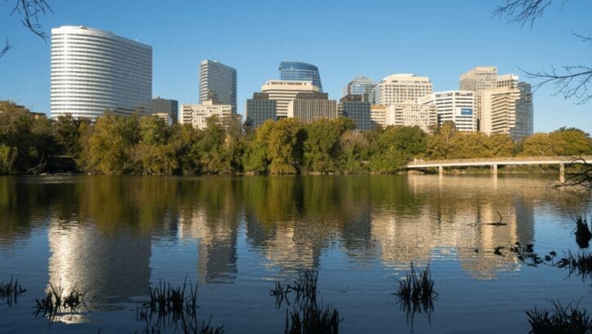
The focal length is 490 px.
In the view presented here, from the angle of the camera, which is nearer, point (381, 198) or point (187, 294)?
point (187, 294)

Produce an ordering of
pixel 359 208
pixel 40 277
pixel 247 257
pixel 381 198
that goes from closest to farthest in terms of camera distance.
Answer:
1. pixel 40 277
2. pixel 247 257
3. pixel 359 208
4. pixel 381 198

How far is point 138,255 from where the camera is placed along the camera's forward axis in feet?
48.9

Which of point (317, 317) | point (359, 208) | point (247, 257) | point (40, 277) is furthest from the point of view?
point (359, 208)

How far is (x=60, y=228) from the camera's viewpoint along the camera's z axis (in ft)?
65.6

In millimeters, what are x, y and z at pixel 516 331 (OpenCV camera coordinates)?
(3886, 2891, 8631)

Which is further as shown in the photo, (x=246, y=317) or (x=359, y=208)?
(x=359, y=208)

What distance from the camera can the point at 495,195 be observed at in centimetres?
3989

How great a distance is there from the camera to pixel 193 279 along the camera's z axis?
12028mm

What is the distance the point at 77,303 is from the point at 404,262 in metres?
8.70

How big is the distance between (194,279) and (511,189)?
4227 centimetres

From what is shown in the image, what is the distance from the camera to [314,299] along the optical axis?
10067 millimetres

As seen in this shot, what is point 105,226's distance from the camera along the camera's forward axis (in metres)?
20.9

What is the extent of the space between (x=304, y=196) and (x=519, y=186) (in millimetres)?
26117

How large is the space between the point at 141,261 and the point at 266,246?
4.29m

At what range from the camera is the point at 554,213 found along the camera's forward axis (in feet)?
85.9

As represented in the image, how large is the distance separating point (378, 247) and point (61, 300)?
999 centimetres

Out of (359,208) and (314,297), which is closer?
(314,297)

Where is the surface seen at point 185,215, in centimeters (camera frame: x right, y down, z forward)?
(-564, 249, 2484)

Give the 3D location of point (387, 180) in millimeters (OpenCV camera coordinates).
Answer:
(13017, 1887, 69604)

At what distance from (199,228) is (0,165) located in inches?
2450

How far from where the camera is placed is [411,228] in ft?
68.1

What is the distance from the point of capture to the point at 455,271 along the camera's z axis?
13017 mm
